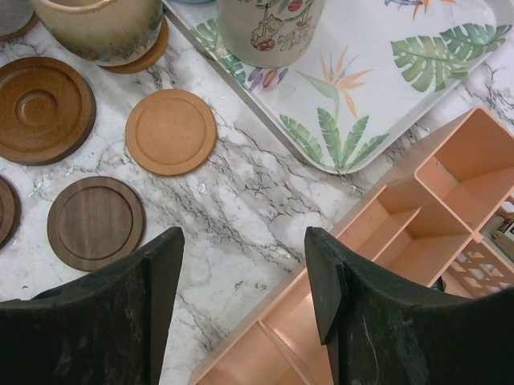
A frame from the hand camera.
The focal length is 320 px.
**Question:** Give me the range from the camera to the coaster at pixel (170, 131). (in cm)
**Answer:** 31.2 cm, roughly.

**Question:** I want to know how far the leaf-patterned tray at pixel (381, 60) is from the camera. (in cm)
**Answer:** 34.0 cm, roughly.

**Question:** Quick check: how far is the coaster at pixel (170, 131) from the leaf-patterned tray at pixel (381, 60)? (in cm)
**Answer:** Close to 23.6 cm.

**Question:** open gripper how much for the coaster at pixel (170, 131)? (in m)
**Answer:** About 0.089 m across.

